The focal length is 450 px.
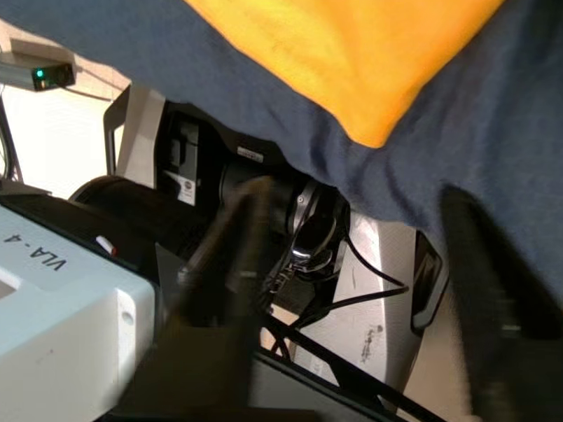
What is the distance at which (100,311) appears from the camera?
0.332 m

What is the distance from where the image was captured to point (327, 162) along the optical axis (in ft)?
0.677

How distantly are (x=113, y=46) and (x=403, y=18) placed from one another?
0.171 meters

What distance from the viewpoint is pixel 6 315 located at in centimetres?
30.2

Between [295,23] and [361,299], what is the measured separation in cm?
49.6

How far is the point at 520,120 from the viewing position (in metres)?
0.133

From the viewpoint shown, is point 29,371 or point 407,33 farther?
point 29,371

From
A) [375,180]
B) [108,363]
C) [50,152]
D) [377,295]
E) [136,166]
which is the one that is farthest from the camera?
[50,152]

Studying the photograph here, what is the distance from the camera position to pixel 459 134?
0.484 ft

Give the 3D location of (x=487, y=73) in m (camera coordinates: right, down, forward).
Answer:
(0.061, -0.041, 0.128)

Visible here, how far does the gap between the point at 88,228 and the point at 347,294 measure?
0.350 metres

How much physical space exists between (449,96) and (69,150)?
4.073ft

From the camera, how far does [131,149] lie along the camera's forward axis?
0.723 meters

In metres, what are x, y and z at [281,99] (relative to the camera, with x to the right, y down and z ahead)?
(0.000, -0.047, 0.189)

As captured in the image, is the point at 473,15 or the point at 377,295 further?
the point at 377,295

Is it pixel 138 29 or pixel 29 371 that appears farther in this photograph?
pixel 29 371

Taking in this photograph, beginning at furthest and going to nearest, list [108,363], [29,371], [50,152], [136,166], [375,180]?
[50,152]
[136,166]
[108,363]
[29,371]
[375,180]

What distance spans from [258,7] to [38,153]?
1.330 meters

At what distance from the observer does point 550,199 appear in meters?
0.144

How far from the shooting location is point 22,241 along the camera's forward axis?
0.370 m

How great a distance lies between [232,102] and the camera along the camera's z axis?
21.0 centimetres

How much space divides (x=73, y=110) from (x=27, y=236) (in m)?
0.863

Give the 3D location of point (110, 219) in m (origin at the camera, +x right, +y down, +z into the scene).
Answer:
(-0.154, 0.007, 0.420)
